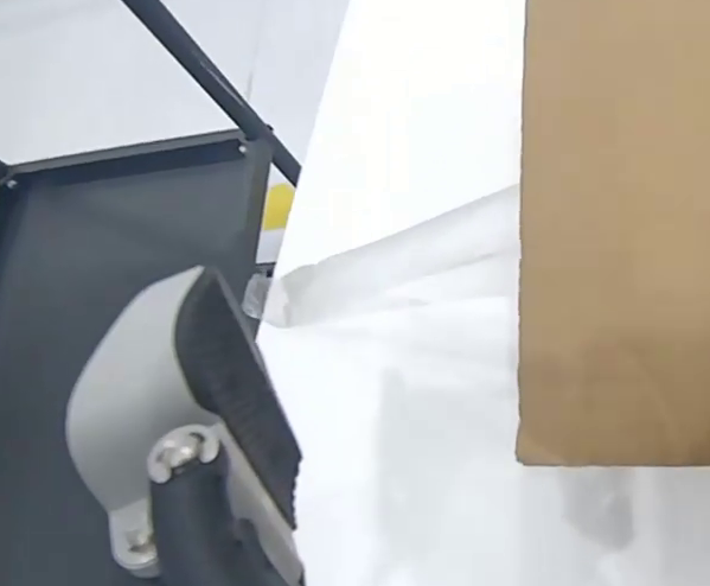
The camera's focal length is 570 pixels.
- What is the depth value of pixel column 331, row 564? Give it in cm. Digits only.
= 28.2
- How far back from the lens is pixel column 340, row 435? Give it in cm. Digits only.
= 30.5
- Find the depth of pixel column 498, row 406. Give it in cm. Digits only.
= 27.8
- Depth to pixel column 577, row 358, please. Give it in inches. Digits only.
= 5.4
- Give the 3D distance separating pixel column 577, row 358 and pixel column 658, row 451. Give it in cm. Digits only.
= 3.0
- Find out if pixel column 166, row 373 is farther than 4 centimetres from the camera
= Yes
